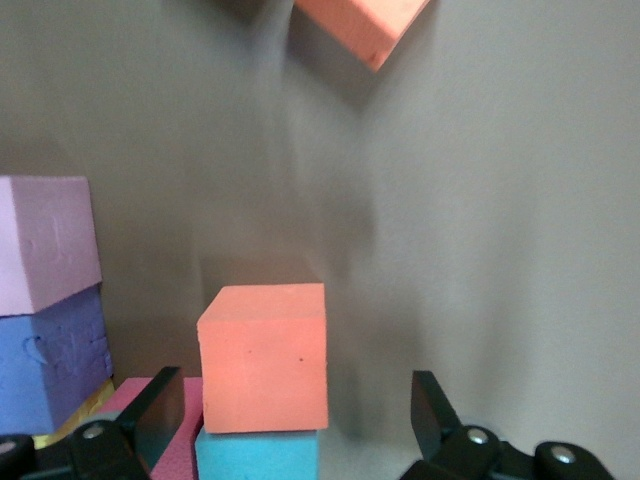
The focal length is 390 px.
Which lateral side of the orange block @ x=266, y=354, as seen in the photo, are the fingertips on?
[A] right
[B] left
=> A
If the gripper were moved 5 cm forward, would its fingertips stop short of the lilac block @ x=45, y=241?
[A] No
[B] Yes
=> A
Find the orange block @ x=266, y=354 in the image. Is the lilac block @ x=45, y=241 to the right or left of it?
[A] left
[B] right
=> A
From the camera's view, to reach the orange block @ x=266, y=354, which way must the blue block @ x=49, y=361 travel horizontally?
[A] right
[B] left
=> A
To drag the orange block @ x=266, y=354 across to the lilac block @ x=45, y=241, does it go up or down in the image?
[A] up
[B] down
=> A
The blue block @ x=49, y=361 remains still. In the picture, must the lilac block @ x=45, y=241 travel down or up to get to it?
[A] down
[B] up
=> A
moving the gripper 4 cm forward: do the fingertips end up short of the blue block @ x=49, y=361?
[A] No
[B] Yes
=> A
